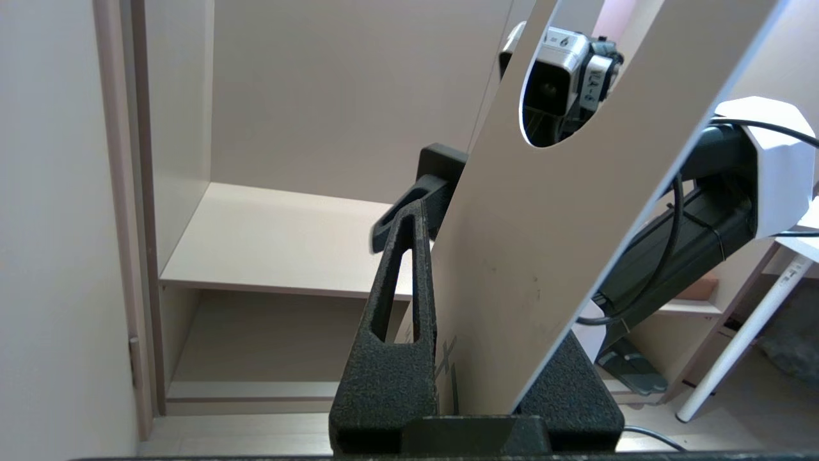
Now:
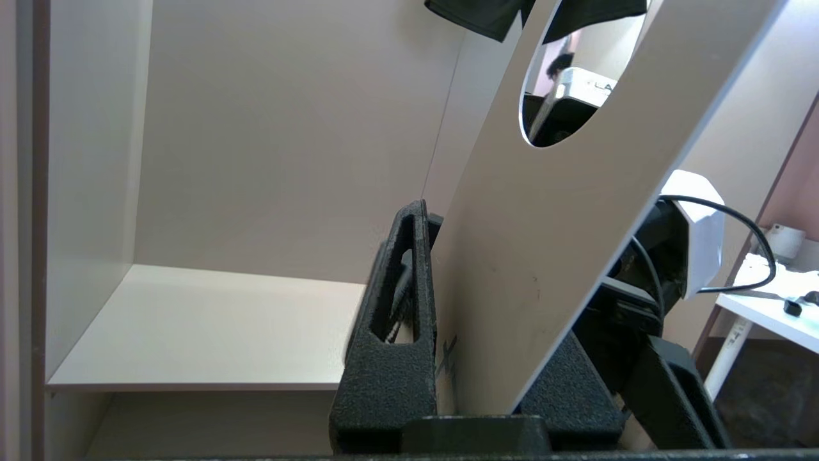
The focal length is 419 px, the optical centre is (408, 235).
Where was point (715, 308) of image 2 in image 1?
[774, 245]
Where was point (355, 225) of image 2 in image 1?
[410, 150]
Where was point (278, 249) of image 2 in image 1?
[337, 171]
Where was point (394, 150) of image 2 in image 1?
[451, 74]
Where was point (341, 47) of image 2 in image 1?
out of view
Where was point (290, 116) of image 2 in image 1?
[350, 39]
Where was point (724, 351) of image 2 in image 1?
[776, 289]
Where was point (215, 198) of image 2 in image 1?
[280, 121]
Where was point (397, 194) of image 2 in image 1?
[452, 119]
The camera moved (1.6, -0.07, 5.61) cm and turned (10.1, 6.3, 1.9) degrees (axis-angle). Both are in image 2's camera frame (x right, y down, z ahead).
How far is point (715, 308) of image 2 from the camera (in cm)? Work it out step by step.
Same point in image 1: (774, 245)
Lens distortion: small
Without the rotation = (774, 245) rotated by (-10.1, -6.3, -1.9) degrees = (706, 305)
Shift in x = 706 - 715 = -9 px, too small to triangulate
Depth ≈ 110.4 cm
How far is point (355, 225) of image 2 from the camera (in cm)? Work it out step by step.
Same point in image 1: (410, 150)
Lens distortion: small
Without the rotation = (410, 150) rotated by (-10.1, -6.3, -1.9) degrees = (363, 226)
Shift in x = 363 - 355 = 8 px, too small to triangulate
Depth ≈ 121.3 cm
